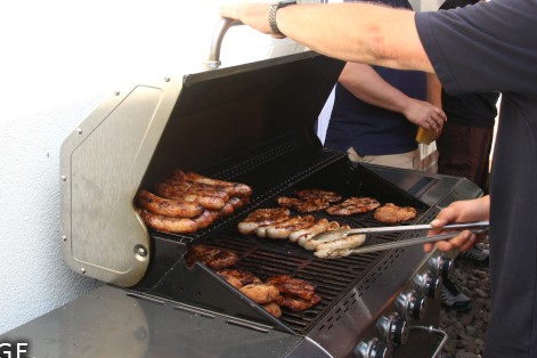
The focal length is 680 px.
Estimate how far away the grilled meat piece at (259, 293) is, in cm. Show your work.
Opposite edges: (239, 290), (279, 290)
Real size ≈ 11.2 cm
Size in the image = 279 - 239 = 40 px
Depth = focal length · real size / size in the image = 680 · 11.2 / 40 = 190.4 cm
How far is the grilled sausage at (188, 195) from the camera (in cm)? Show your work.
Opposite edges: (159, 184), (227, 203)
Real size ≈ 22.4 cm
Size in the image = √((227 - 159)² + (203 - 184)²) = 71 px
Depth = focal length · real size / size in the image = 680 · 22.4 / 71 = 214.5 cm
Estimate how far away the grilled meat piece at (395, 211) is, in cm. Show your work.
Opposite edges: (373, 212), (416, 215)
Real size ≈ 16.4 cm
Size in the image = √((416 - 373)² + (215 - 212)²) = 43 px
Depth = focal length · real size / size in the image = 680 · 16.4 / 43 = 259.3 cm
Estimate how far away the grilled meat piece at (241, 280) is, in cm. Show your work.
Opposite edges: (218, 271), (259, 282)
Real size ≈ 12.6 cm
Size in the image = √((259 - 218)² + (282 - 271)²) = 42 px
Depth = focal length · real size / size in the image = 680 · 12.6 / 42 = 204.0 cm
